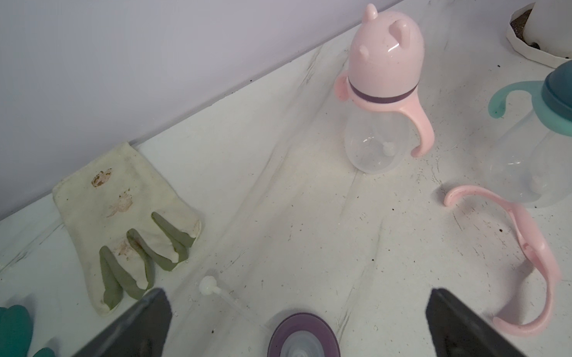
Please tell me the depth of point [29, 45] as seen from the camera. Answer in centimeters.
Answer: The camera is 34.1 centimeters from point [29, 45].
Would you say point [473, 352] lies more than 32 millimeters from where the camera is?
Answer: Yes.
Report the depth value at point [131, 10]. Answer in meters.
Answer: Close to 0.361 meters.
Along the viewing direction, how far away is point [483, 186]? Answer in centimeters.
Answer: That's 30.4 centimeters.
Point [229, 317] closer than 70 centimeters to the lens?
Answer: Yes.
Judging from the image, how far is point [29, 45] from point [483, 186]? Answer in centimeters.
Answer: Looks like 59.3 centimeters.
